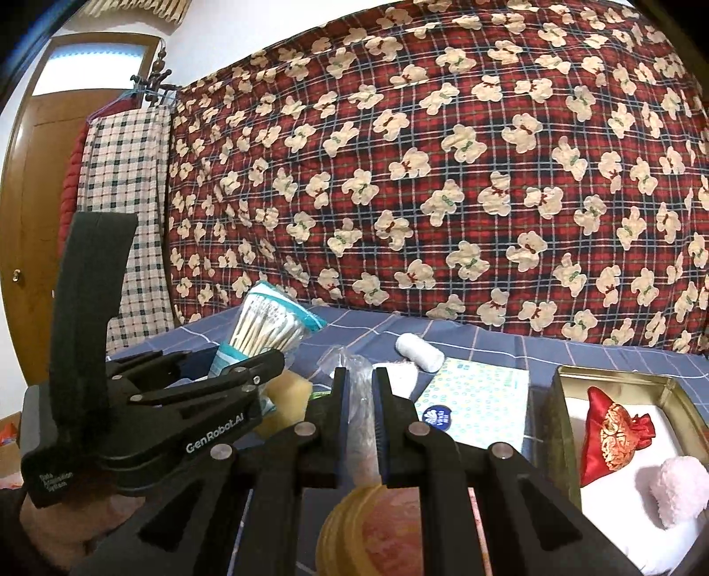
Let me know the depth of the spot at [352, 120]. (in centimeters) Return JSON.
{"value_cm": 45.7}

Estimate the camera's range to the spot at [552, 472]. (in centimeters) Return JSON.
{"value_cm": 14.4}

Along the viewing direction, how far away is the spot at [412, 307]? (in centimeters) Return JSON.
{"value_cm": 52.6}

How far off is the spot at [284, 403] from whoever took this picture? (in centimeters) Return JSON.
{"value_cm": 20.4}

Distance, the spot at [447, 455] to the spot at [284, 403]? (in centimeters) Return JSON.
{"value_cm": 16.8}

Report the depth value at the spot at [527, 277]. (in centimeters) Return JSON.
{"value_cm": 41.0}

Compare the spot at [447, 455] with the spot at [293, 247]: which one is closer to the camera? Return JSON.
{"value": "spot at [447, 455]"}

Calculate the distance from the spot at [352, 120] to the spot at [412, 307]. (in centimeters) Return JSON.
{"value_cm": 40.0}

